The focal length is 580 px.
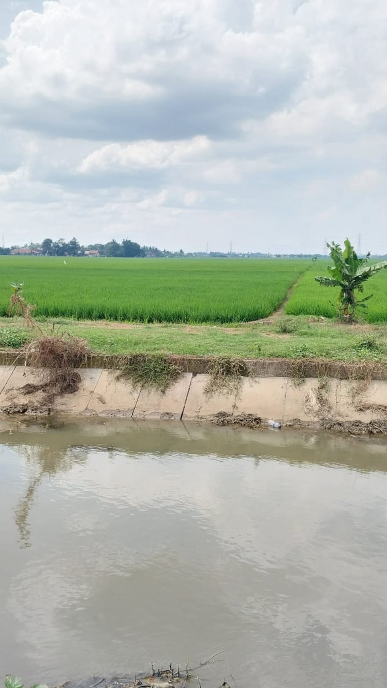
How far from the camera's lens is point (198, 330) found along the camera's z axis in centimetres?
1114

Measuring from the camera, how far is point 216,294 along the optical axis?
17797 millimetres

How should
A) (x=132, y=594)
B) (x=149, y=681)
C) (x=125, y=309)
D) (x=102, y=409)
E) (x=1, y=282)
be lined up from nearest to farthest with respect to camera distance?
(x=149, y=681)
(x=132, y=594)
(x=102, y=409)
(x=125, y=309)
(x=1, y=282)

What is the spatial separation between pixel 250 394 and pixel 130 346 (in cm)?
210

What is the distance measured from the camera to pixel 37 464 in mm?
6090

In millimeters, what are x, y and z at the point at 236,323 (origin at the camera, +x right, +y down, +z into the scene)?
(938, -439, 12469)

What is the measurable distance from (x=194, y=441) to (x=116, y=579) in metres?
3.28

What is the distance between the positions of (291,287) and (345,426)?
18584mm

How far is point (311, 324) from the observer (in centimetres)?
1212

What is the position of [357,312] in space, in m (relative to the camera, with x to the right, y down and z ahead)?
(3.86, -0.74, 13.56)

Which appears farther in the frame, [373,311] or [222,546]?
[373,311]

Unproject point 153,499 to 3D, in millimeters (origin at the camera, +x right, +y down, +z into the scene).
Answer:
(-349, 1351, 5008)

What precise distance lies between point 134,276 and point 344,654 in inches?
1121

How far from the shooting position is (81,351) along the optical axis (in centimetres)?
854

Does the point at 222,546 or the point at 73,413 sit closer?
the point at 222,546

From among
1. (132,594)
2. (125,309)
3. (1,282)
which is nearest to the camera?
(132,594)

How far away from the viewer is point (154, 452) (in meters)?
6.48

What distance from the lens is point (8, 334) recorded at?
368 inches

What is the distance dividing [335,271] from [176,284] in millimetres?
11074

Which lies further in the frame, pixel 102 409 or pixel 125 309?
pixel 125 309

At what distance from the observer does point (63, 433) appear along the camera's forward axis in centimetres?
721

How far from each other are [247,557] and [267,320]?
379 inches

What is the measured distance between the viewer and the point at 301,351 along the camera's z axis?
8.41 m
